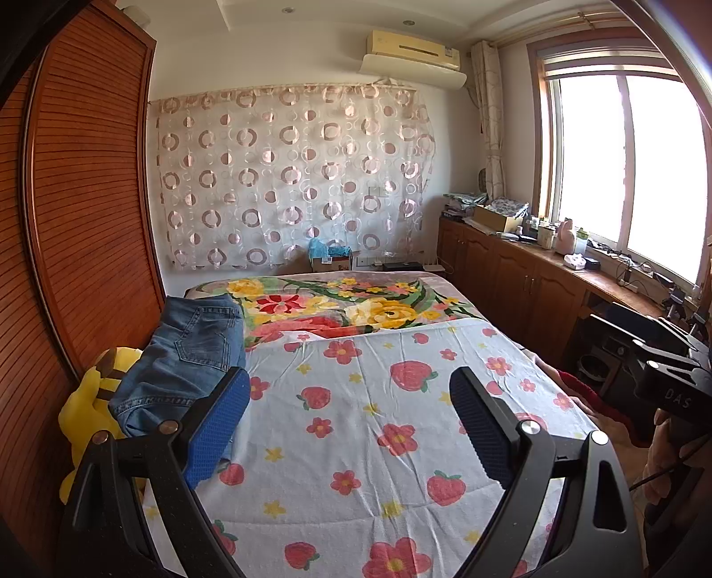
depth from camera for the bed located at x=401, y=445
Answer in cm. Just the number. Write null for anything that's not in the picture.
30.4
